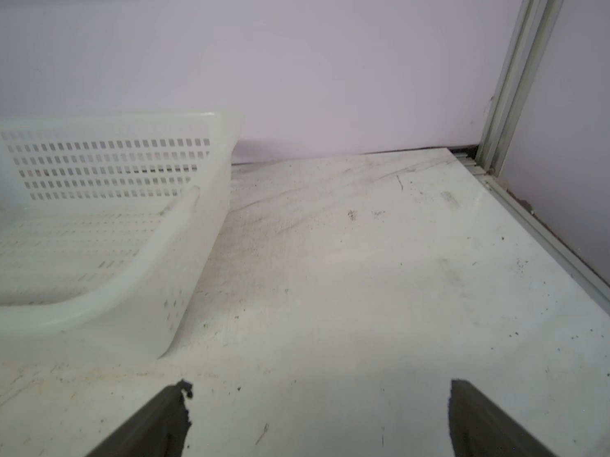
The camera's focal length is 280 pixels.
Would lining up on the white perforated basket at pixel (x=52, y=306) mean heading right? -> No.
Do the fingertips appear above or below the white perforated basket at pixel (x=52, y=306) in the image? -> The fingertips appear below the white perforated basket at pixel (x=52, y=306) in the image.
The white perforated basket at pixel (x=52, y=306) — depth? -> About 11.8 cm.
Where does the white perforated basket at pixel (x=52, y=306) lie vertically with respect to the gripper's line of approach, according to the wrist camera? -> Just 1.1 cm up.
